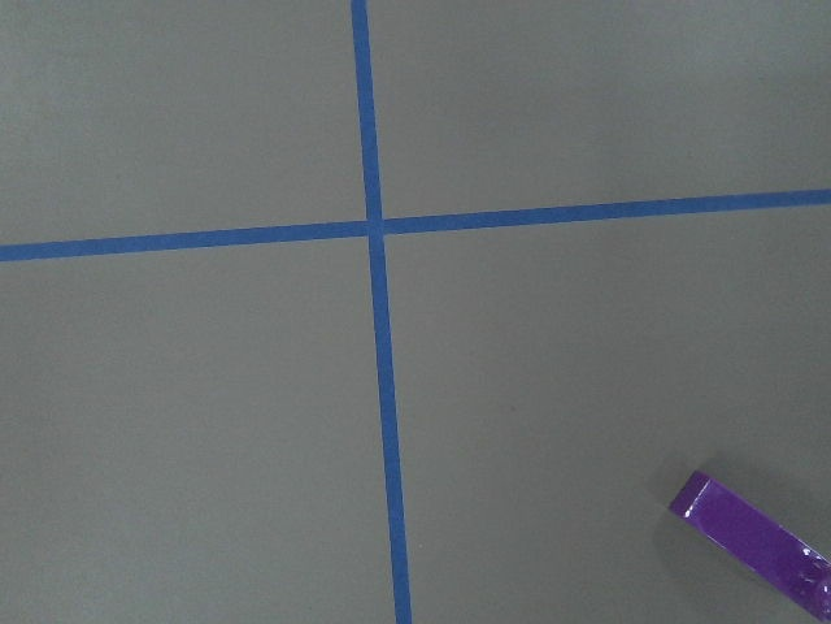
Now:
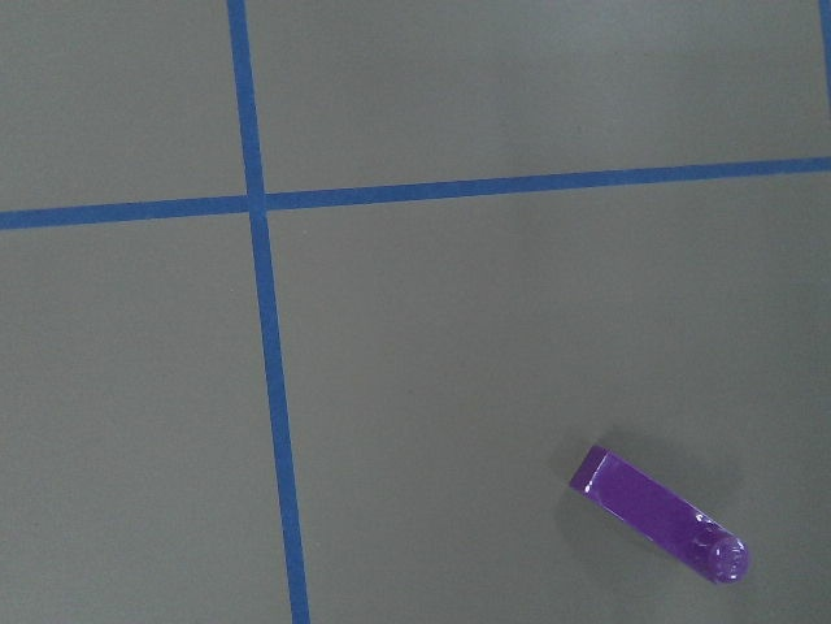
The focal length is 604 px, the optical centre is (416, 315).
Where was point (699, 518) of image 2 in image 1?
[805, 552]
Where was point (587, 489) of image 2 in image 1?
[687, 514]
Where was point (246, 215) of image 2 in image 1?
[364, 238]
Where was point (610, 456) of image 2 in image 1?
[712, 483]
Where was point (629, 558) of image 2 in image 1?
[729, 587]
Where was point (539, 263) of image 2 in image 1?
[644, 288]
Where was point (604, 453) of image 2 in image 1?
[706, 479]
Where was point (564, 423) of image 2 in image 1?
[665, 447]
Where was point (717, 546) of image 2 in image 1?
[824, 583]
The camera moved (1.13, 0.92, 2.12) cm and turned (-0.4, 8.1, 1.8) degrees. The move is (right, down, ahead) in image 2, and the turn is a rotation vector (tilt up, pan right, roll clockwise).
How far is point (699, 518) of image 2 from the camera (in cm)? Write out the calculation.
In image 1: (805, 552)
Lens distortion: small
Without the rotation = (805, 552) rotated by (0.4, -8.1, -1.8) degrees = (699, 519)
Shift in y = 519 - 518 = 1 px, too small to triangulate
Estimated depth ~ 36.4 cm
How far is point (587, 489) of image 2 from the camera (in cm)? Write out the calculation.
In image 1: (687, 514)
Lens distortion: small
Without the rotation = (687, 514) rotated by (0.4, -8.1, -1.8) degrees = (595, 492)
Shift in x = 595 - 587 = 8 px, too small to triangulate
Estimated depth ~ 36.6 cm
